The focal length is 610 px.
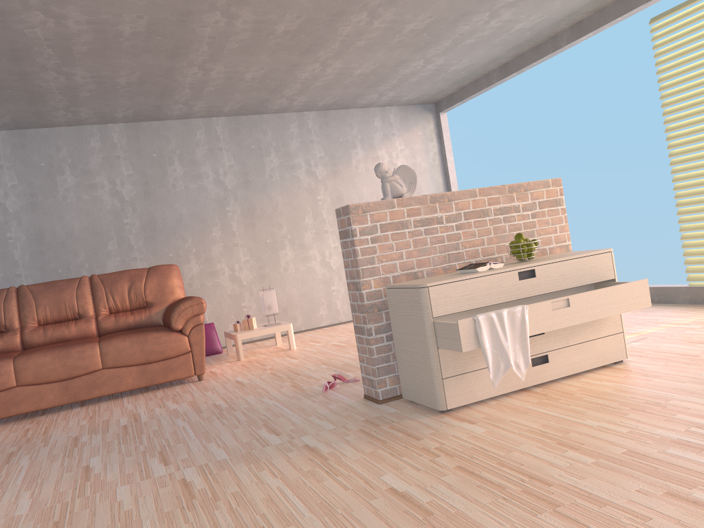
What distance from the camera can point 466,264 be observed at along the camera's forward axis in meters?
3.43

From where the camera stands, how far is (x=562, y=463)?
204 cm

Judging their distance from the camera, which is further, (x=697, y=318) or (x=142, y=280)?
(x=142, y=280)

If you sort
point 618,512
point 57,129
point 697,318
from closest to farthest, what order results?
point 618,512
point 697,318
point 57,129

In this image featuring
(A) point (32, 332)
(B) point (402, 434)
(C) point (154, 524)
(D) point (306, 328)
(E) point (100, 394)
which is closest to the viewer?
(C) point (154, 524)

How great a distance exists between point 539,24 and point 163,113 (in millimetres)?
3628

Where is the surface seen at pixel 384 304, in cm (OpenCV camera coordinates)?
(17, 21, 323)

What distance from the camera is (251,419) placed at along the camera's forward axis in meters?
3.30

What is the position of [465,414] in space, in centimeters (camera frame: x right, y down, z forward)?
(51, 68, 277)

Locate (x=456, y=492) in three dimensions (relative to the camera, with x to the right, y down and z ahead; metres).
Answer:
(0.33, 0.73, 1.95)

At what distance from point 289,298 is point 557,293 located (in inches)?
157

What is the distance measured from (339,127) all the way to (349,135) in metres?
0.14

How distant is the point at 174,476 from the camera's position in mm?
2543

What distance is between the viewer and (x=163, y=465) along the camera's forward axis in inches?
107

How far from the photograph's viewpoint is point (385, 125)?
7345 millimetres

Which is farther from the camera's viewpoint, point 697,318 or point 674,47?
point 674,47

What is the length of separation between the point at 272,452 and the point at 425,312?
923 millimetres

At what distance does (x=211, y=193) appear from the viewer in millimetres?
6532

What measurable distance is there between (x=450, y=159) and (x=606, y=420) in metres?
5.51

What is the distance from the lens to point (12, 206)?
582 cm

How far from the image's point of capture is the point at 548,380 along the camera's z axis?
3.05m

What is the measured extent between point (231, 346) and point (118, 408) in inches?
70.5

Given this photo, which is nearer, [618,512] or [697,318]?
[618,512]
